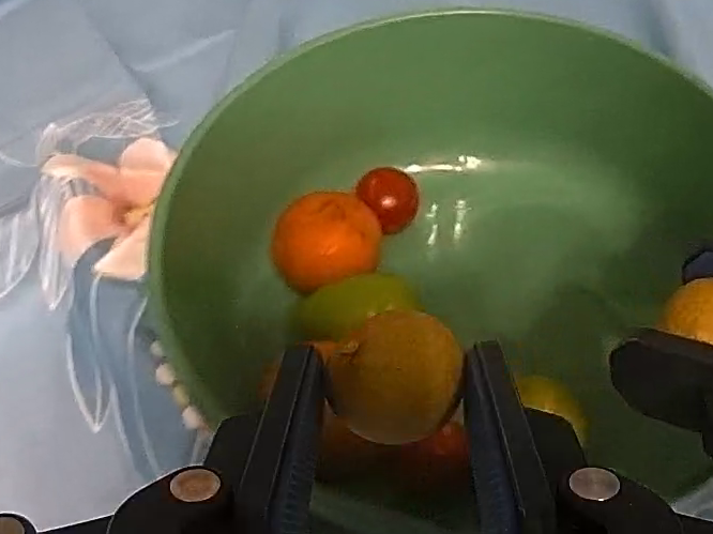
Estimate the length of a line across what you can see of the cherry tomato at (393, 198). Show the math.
True span ≈ 2.7 cm
Edges: (371, 170), (411, 222)
Span in pixels = √((411 - 371)² + (222 - 170)²) = 66 px
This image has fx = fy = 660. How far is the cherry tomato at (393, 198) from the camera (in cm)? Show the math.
Distance = focal length × true span / span in pixels = 660 × 2.7 / 66 = 27.0 cm
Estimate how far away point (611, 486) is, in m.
0.076
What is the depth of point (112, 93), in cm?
33.4
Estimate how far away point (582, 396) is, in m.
0.224
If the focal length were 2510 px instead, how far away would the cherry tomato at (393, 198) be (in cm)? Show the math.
Distance = focal length × true span / span in pixels = 2510 × 2.7 / 66 = 102.7 cm
